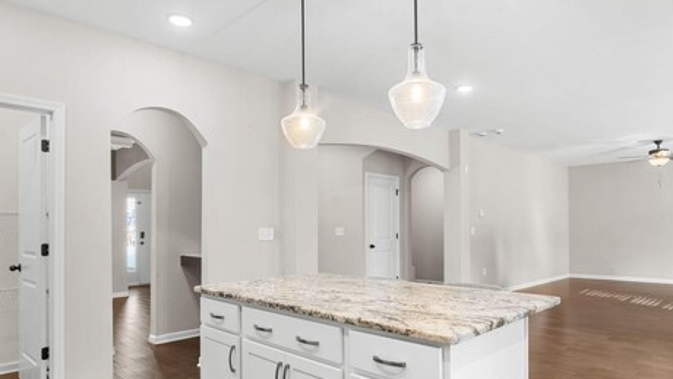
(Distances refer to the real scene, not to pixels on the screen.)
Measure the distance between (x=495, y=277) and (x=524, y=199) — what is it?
1857 mm

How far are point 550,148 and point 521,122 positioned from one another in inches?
95.0

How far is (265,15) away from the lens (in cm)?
327

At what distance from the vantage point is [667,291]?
7782 mm

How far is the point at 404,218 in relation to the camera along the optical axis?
8486mm

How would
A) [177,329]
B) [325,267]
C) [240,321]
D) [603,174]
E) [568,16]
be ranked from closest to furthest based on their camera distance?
1. [240,321]
2. [568,16]
3. [177,329]
4. [325,267]
5. [603,174]

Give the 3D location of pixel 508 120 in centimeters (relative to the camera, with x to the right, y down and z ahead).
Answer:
(235, -93, 612)

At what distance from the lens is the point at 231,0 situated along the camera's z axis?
10.1 feet

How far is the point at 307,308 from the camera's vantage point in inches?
77.3

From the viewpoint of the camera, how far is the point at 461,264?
6564mm

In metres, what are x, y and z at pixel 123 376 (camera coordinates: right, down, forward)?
(-1.75, 1.56, 3.80)

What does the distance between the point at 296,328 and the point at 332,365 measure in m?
0.26

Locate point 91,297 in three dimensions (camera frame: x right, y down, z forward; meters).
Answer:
(-1.78, 0.80, 3.41)

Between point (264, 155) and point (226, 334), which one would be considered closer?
point (226, 334)

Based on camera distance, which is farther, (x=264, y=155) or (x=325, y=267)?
(x=325, y=267)

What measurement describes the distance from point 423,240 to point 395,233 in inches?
43.7

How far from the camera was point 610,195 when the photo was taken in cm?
969

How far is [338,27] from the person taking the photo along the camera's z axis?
3411 mm

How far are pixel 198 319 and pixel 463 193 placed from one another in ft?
13.1

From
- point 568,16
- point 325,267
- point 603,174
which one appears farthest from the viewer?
point 603,174

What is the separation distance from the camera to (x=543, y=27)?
3.30 meters

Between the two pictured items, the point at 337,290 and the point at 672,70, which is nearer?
the point at 337,290

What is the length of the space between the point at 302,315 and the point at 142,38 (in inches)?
109
